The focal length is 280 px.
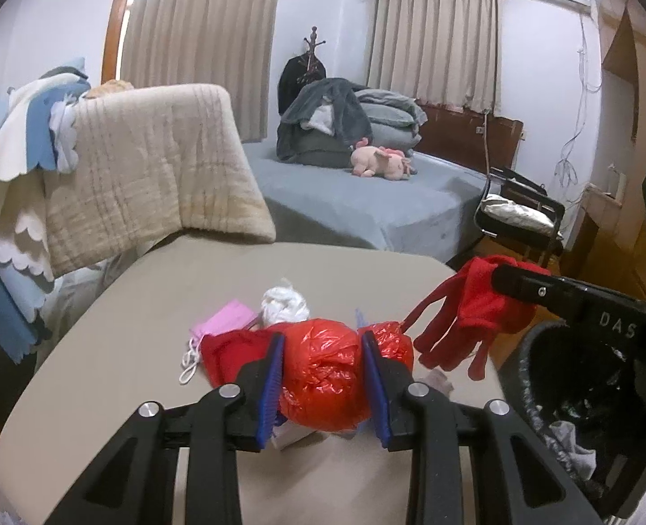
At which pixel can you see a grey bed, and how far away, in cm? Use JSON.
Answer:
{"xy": [368, 196], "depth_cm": 94.8}

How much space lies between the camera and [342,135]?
4.335ft

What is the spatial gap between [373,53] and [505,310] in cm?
318.4

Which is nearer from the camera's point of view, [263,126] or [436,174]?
[436,174]

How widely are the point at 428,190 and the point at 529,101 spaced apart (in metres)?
1.73

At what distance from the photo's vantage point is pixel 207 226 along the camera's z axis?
47.8 centimetres

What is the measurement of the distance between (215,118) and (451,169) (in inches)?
75.57

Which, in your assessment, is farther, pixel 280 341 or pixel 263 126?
pixel 263 126

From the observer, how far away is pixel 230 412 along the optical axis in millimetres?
70

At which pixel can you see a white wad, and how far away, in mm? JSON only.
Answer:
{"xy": [285, 305], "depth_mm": 317}

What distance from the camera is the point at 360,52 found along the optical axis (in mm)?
2456

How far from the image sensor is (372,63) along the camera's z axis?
7.761 ft

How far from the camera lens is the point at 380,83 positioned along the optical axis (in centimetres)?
242.0

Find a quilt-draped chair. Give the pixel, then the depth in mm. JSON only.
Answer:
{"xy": [144, 164], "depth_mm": 357}

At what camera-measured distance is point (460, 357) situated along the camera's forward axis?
178 mm

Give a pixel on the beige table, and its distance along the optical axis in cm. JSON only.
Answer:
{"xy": [153, 303], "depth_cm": 33.2}

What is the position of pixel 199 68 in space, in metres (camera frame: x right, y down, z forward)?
(-1.059, -1.675, 1.748)

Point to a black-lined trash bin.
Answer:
(592, 393)

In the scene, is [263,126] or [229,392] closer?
[229,392]

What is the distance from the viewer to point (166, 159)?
1.265 ft

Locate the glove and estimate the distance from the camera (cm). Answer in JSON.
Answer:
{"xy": [466, 317], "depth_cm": 14.8}

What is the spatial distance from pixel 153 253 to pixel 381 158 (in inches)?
43.46

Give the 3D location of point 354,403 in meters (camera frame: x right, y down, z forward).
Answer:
(0.013, 0.059, 0.104)
